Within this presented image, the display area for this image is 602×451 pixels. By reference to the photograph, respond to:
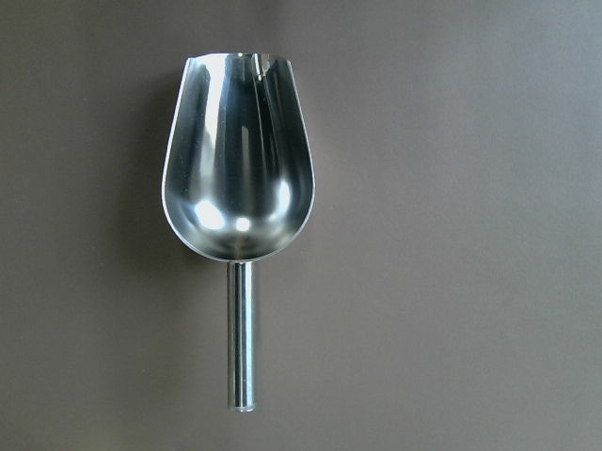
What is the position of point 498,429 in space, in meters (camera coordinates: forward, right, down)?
(0.340, 0.153, 0.161)

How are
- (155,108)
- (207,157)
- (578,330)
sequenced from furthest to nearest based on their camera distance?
(578,330)
(155,108)
(207,157)

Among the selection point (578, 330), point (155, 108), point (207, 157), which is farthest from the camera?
point (578, 330)

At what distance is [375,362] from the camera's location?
0.332 meters

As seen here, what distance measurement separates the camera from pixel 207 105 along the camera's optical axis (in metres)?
0.287

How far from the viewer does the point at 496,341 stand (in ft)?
1.094

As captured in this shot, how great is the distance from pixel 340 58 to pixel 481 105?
109 millimetres

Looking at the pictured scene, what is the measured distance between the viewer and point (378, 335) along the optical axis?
330mm

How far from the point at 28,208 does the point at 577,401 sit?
0.440m

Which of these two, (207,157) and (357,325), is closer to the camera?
(207,157)

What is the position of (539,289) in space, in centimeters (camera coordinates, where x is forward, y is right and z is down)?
(33.1, 18.1, 5.0)

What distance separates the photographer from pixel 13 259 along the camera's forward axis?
31.5 centimetres

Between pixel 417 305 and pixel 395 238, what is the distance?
5.4cm

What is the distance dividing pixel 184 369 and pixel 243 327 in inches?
3.37

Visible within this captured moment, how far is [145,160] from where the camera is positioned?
31.2 centimetres

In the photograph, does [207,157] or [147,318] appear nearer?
[207,157]

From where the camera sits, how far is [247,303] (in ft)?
0.903

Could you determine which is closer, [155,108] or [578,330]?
[155,108]

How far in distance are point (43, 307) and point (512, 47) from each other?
0.391 m

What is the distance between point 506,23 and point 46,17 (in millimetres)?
325

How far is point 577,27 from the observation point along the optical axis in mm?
315

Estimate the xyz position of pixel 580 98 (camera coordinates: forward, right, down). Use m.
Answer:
(0.320, 0.206, -0.093)

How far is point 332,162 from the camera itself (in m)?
0.317
